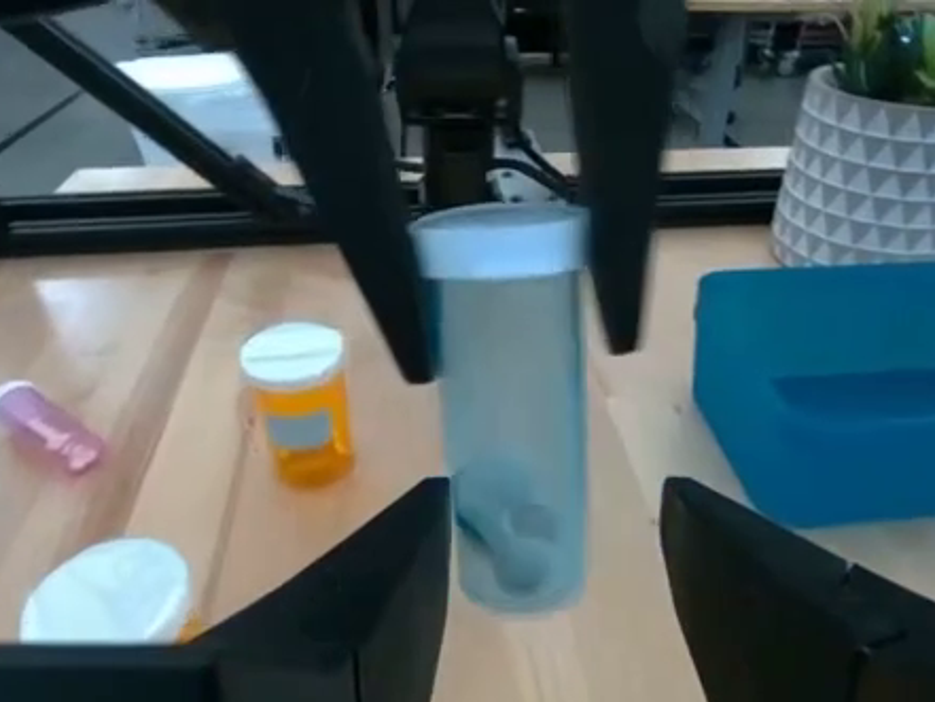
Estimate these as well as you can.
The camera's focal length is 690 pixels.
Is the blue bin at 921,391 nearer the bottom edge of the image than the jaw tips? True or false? false
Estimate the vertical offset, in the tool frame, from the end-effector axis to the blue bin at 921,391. down: 8.2 centimeters
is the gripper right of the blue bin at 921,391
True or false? false
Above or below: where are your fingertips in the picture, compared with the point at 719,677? above
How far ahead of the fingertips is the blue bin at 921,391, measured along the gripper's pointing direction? 26.1 centimeters
